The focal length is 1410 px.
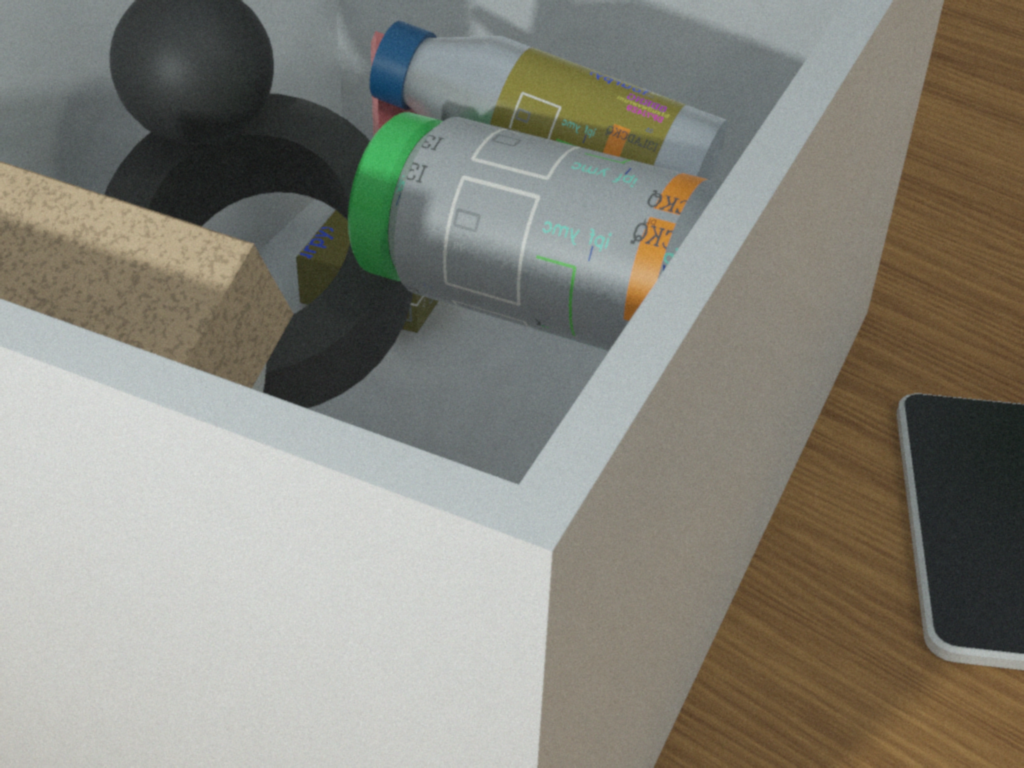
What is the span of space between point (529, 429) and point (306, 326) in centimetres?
14.9

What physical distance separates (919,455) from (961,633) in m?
0.096

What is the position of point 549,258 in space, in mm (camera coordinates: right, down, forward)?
(12, -39, 434)

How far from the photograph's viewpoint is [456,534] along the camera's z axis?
281 mm

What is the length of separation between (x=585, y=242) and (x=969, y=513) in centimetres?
24.2

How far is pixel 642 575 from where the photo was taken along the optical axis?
0.364 meters

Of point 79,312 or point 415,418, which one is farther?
point 415,418

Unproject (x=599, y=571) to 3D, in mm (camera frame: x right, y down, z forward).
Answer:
(20, 42, 315)

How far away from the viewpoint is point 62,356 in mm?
311

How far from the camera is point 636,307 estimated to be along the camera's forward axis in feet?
1.402

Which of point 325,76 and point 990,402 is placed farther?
point 325,76

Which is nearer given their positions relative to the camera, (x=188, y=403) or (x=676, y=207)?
(x=188, y=403)

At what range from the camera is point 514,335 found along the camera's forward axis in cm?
66.5

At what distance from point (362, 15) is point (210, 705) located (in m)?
0.426

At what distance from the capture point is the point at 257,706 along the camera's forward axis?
1.176 ft

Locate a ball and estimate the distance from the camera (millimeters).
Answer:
[192,67], 473 millimeters

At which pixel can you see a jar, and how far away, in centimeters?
(518,224), 43.7 centimeters

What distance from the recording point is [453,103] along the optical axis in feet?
1.644

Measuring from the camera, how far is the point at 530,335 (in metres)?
0.665
